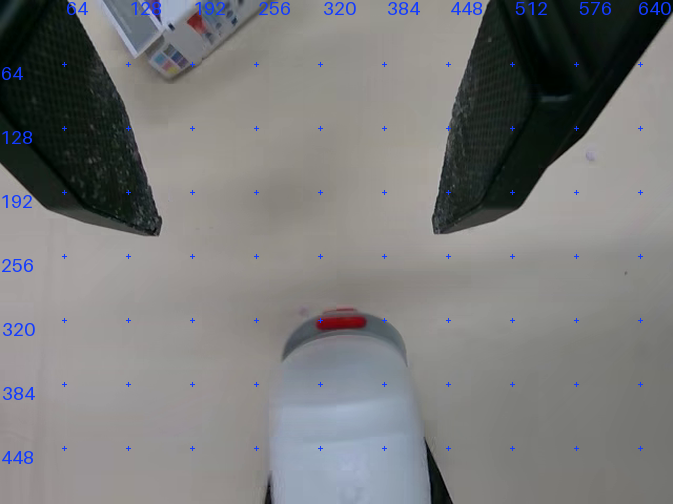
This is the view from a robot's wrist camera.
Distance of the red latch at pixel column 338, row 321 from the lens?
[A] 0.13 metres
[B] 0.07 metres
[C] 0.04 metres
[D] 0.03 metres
[A] 0.13 metres

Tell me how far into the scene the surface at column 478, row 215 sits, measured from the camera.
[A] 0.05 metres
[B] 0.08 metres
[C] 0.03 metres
[B] 0.08 metres

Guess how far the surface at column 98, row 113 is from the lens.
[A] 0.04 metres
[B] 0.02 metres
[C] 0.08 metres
[C] 0.08 metres

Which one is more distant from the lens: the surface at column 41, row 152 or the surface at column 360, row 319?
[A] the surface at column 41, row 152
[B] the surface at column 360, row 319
[B] the surface at column 360, row 319

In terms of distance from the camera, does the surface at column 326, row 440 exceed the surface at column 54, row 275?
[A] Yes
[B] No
[B] No

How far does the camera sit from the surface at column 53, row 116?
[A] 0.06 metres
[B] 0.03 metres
[A] 0.06 metres

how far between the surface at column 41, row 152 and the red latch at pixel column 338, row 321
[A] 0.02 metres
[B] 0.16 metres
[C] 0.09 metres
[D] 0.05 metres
[C] 0.09 metres

